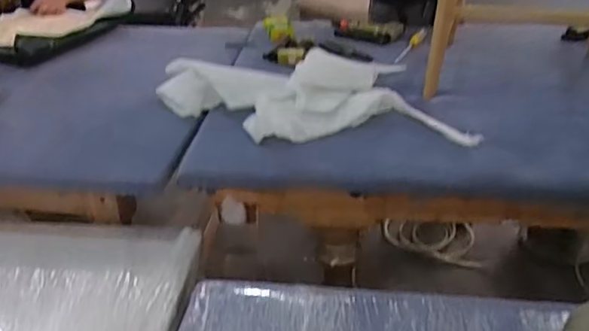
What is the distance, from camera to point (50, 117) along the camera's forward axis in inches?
59.97

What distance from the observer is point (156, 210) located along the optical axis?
2.298 metres

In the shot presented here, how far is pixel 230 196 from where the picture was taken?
50.99 inches

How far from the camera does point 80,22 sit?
1.954m

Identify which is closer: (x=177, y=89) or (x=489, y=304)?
(x=489, y=304)

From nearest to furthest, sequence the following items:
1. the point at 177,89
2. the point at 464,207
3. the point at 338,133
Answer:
the point at 464,207
the point at 338,133
the point at 177,89

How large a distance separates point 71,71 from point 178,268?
2.602 ft

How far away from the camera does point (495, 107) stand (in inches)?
57.04

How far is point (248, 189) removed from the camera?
1292 millimetres

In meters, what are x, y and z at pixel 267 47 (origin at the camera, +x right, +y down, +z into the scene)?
(-0.082, -0.362, 1.821)

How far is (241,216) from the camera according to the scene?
131.7 centimetres

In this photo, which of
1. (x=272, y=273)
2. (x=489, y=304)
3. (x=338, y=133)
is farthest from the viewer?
(x=272, y=273)

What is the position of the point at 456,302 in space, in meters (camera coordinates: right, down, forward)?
(0.296, 0.251, 1.080)

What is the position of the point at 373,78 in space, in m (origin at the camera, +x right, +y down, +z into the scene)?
(0.204, -0.226, 1.536)

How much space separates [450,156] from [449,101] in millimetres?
262

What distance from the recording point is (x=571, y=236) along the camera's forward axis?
201.7cm

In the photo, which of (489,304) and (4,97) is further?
(4,97)

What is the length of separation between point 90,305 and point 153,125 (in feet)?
1.679

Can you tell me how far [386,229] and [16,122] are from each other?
1.318 meters

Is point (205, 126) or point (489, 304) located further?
point (205, 126)

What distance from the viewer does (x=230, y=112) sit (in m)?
1.445

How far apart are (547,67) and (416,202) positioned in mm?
810

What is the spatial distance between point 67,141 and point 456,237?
1452 mm
